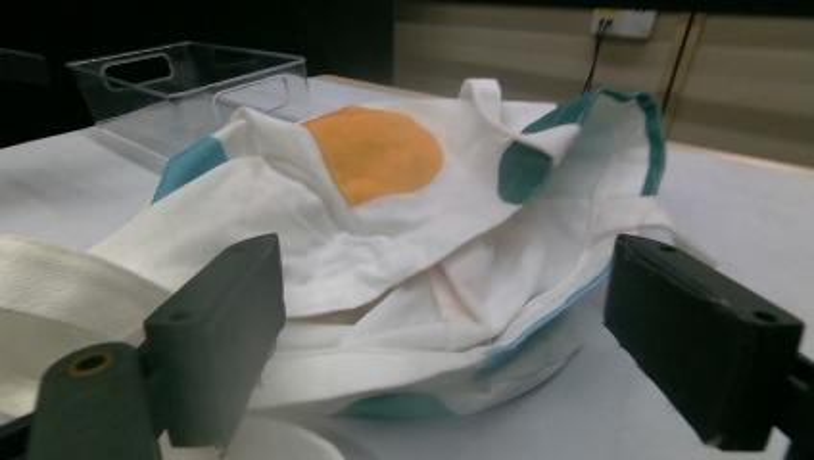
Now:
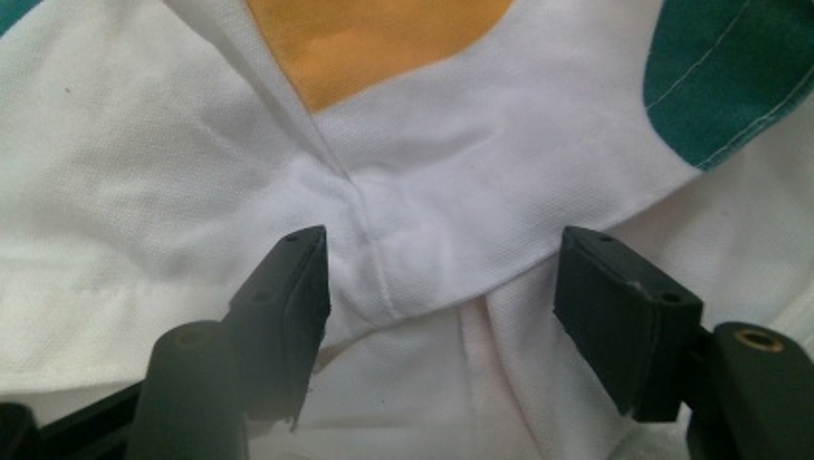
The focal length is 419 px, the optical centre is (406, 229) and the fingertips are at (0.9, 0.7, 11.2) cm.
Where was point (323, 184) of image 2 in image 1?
[356, 241]
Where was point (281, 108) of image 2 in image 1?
[334, 206]
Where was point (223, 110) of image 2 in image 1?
[306, 206]
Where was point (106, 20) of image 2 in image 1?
[251, 171]
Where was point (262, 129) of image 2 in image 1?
[322, 219]
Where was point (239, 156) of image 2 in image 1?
[310, 230]
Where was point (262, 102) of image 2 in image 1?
[324, 205]
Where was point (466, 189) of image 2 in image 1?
[428, 229]
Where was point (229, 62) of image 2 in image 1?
[309, 189]
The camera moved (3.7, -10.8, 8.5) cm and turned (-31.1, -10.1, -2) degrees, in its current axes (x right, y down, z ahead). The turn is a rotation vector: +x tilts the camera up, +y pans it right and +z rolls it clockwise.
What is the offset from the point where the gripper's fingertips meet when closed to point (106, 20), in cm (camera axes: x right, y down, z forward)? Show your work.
Same point in image 1: (251, 171)
Lens distortion: small
Corrected for the turn = (251, 171) rotated by (31.1, 10.1, 2) degrees = (310, -104)
Shift in x = 310 - 106 = 204 px
Pixels from centre = 310 - 406 = -96 px
Depth = (focal length * move right - pixels from centre * move ahead) / shift = (419 * 3.7 - (-96) * 8.5) / 204 = (1550.3 - (-816)) / 204 = 2366.3 / 204 = 11.6 cm
Right of the camera = (x - centre x) * depth / focal length = (106 - 406) * 11.6 / 419 = -8.3 cm
Down from the camera = (y - centre y) * depth / focal length = (20 - 229) * 11.6 / 419 = -5.8 cm
Offset = (right, down, depth) - fingertips = (-8.3, -5.8, 11.6) - (0.9, 0.7, 11.2) = (-9.2, -6.5, 0.4) cm
Would closing now pinch that exact spot? no
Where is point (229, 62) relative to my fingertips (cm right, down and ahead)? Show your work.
Same point in image 1: (309, 189)
Lens distortion: small
Corrected for the turn = (309, 189) rotated by (31.1, 10.1, 2) degrees = (379, -80)
Shift in x = 379 - 229 = 150 px
Pixels from centre = 379 - 406 = -27 px
Depth = (focal length * move right - pixels from centre * move ahead) / shift = (419 * 3.7 - (-27) * 8.5) / 150 = (1550.3 - (-229.5)) / 150 = 1779.8 / 150 = 11.9 cm
Right of the camera = (x - centre x) * depth / focal length = (229 - 406) * 11.9 / 419 = -5.0 cm
Down from the camera = (y - centre y) * depth / focal length = (62 - 229) * 11.9 / 419 = -4.7 cm
Offset = (right, down, depth) - fingertips = (-5.0, -4.7, 11.9) - (0.9, 0.7, 11.2) = (-5.9, -5.4, 0.7) cm
Would closing now pinch that exact spot? no
